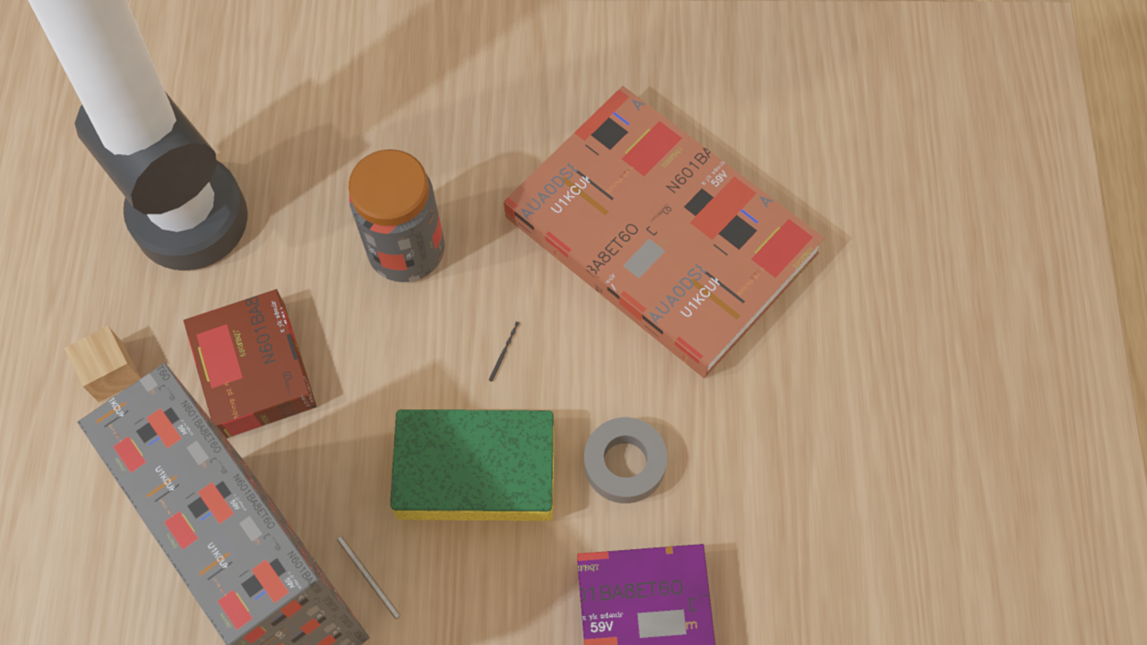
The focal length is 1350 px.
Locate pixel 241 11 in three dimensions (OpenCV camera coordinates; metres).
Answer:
(-0.285, -0.267, 1.157)

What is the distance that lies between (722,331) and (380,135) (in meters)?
0.329

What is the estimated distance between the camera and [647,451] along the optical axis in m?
0.983

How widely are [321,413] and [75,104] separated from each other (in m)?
0.352

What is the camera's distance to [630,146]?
42.18 inches

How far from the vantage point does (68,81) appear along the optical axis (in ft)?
3.710

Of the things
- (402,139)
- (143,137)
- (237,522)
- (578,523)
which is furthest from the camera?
(402,139)

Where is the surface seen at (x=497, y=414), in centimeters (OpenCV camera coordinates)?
(-5.5, 6.7, 98.0)

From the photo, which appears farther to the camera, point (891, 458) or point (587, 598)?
point (891, 458)

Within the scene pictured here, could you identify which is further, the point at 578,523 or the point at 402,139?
the point at 402,139

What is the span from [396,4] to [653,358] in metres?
0.389

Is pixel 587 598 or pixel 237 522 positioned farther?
pixel 587 598

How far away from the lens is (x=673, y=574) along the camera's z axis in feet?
3.078

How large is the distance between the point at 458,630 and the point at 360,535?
100 millimetres

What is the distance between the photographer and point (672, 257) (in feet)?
3.392

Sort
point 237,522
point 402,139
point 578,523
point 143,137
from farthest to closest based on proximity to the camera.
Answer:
1. point 402,139
2. point 578,523
3. point 143,137
4. point 237,522

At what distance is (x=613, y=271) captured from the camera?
1.030 meters

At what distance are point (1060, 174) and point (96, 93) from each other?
73.4 centimetres

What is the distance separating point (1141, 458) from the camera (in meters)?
0.998

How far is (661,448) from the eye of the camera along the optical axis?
98.4 cm

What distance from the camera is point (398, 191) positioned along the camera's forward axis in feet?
3.158

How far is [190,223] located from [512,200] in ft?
0.809

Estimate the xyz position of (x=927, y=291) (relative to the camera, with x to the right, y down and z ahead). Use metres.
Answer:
(0.275, -0.024, 1.051)
